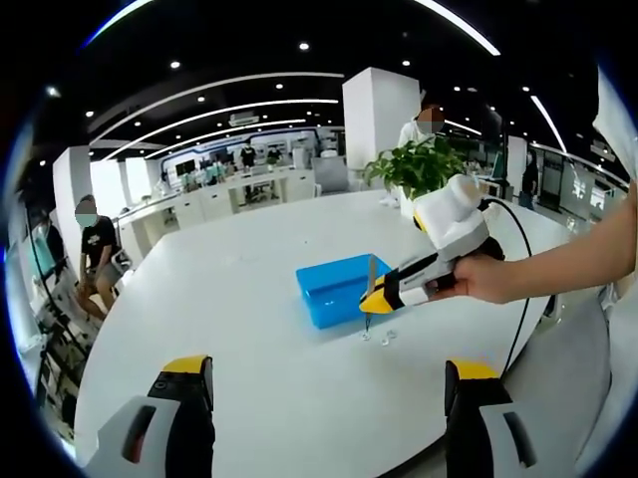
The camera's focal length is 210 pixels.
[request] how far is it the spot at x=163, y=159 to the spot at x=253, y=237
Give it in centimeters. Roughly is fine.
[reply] 547 centimeters
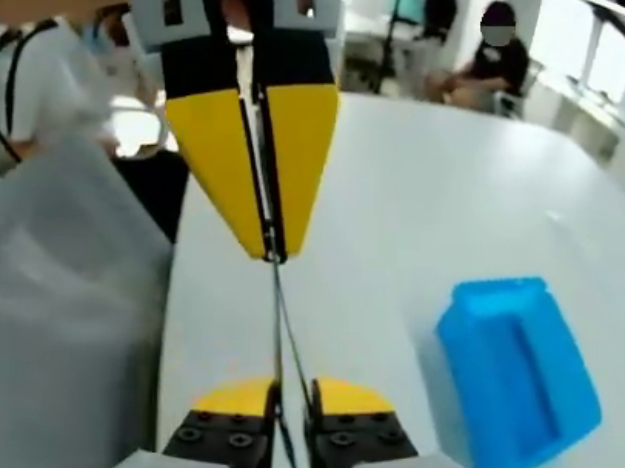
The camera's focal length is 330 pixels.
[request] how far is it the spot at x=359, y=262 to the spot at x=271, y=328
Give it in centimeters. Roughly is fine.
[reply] 12 centimeters
